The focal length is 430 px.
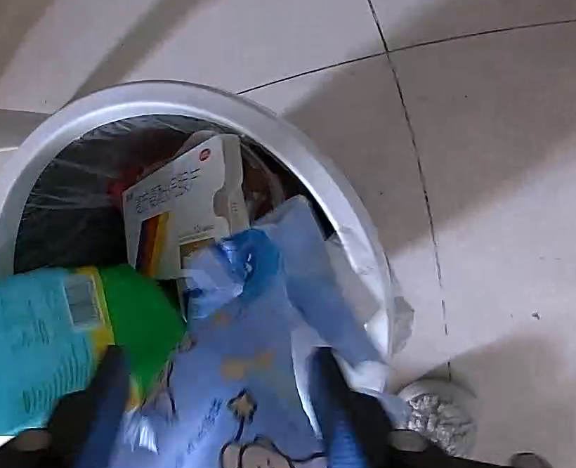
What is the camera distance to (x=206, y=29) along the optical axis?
43.8 cm

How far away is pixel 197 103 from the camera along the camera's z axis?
180 millimetres

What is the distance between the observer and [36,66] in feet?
1.586

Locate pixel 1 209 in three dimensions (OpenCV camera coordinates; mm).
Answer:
(-169, -16, 217)

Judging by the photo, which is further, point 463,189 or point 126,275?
point 463,189

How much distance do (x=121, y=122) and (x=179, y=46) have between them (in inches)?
11.17

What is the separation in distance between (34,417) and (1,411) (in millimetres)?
22

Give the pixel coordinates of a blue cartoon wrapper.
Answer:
(249, 436)

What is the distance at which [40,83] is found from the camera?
48.7 centimetres

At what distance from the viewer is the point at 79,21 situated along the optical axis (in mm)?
461

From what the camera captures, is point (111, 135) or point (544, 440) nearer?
point (111, 135)

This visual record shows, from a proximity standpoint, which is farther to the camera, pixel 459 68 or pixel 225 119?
pixel 459 68

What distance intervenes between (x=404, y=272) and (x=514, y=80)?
238mm

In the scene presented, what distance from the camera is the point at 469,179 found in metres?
0.418

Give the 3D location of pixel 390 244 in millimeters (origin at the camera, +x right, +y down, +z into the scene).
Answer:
(108, 11, 445)

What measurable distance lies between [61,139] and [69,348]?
4.74 inches

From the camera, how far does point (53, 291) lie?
0.228 m

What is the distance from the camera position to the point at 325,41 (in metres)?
0.419
